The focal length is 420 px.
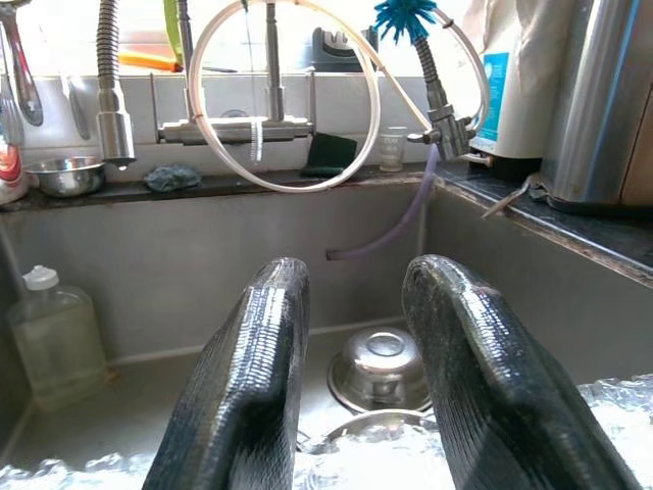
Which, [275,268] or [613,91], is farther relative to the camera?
[613,91]

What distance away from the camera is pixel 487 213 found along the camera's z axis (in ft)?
1.331

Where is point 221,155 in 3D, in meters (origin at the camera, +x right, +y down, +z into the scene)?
(-0.126, -0.100, 0.469)

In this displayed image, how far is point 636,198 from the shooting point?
1.243ft

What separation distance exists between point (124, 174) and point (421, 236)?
1.319ft

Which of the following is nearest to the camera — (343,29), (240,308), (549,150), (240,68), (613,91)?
(240,308)

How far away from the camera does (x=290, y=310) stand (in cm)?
7.0

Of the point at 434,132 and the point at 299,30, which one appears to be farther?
the point at 299,30

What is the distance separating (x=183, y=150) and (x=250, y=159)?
0.276 feet

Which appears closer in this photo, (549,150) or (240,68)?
(549,150)

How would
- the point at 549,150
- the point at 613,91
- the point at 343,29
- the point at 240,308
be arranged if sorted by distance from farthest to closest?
the point at 343,29
the point at 549,150
the point at 613,91
the point at 240,308

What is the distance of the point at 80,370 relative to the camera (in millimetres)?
474

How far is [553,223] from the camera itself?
0.375m

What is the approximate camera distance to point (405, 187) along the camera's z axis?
558mm

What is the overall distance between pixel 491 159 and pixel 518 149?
4.6 cm

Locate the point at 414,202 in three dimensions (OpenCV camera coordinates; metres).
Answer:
(0.116, -0.054, 0.560)

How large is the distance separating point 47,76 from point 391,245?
47.3 cm

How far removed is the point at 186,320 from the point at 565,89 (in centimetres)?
51.8

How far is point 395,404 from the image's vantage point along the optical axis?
47.1 cm

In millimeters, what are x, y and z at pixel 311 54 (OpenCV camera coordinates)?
(-27, -268, 579)

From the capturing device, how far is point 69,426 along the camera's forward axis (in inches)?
17.63

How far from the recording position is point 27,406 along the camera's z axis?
0.451m

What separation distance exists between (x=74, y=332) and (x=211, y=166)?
25.1cm
